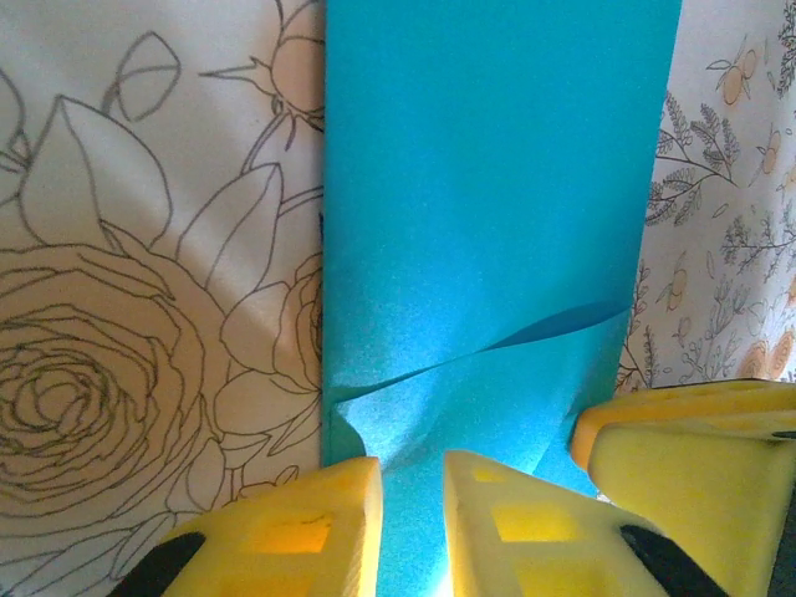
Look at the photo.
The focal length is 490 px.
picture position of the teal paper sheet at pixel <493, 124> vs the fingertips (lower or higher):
higher
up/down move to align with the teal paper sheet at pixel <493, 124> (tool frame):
up: 6.2cm
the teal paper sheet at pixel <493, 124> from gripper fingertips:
6.8cm
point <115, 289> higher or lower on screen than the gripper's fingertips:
higher
